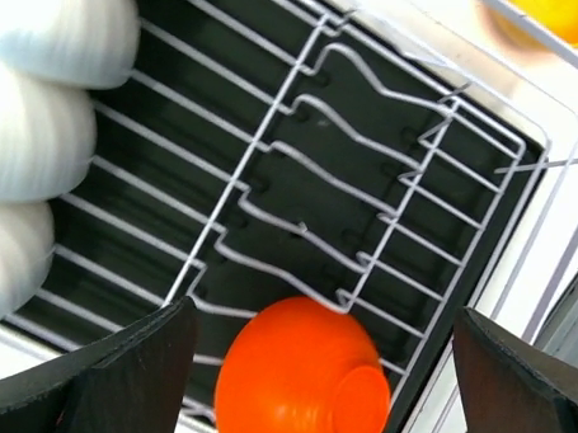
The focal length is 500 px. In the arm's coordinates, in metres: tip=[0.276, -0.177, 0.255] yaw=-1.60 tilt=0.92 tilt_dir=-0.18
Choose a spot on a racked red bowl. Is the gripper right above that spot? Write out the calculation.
Racked red bowl: pixel (301, 394)
Going straight down, the gripper lands at: (277, 287)
Gap right in the picture ~ 0.006 m
Gap up in the picture ~ -0.051 m
Picture right, in the arm's axes = (cos(yaw), sin(yaw)) = (cos(-1.60), sin(-1.60)) = (-0.029, -1.000)
Picture up, in the arm's axes = (-sin(yaw), cos(yaw)) = (1.000, -0.029)
Move = gap right * picture right + gap up * picture up = 0.006 * (-0.029, -1.000) + (-0.051) * (1.000, -0.029) = (-0.051, -0.005) m
New position = tip + move = (0.276, -0.177) + (-0.051, -0.005) = (0.225, -0.182) m
Distance to move = sqrt((-0.051)**2 + (-0.005)**2) = 0.051 m
Lined up (within 0.02 m)? 0.051 >= 0.02, so no
